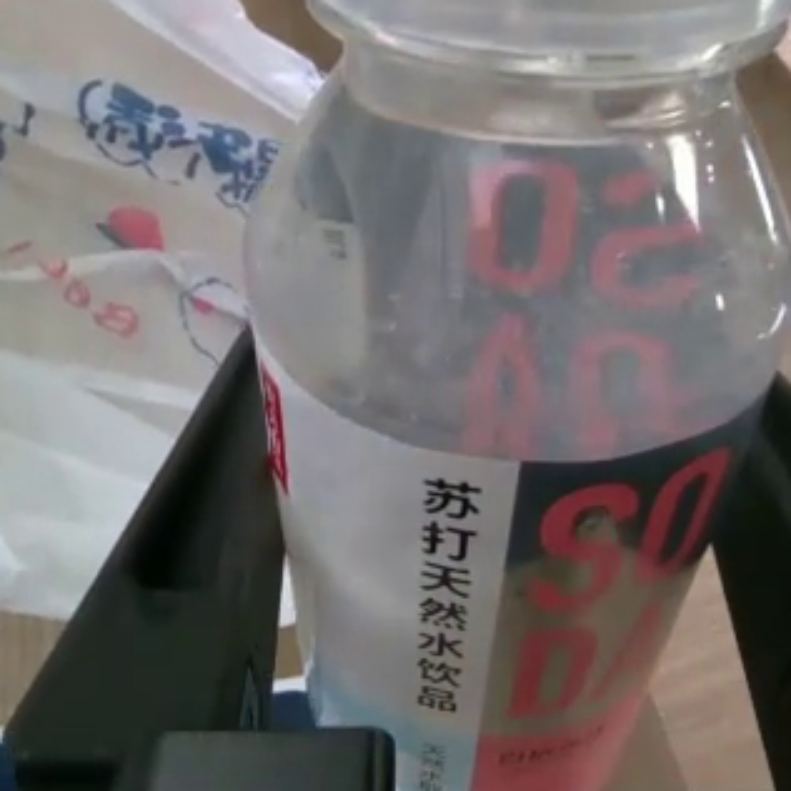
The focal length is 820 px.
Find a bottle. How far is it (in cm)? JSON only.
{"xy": [526, 306], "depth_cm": 7.3}
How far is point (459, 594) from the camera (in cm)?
8.9
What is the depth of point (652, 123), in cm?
7.1
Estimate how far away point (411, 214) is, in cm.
7.4
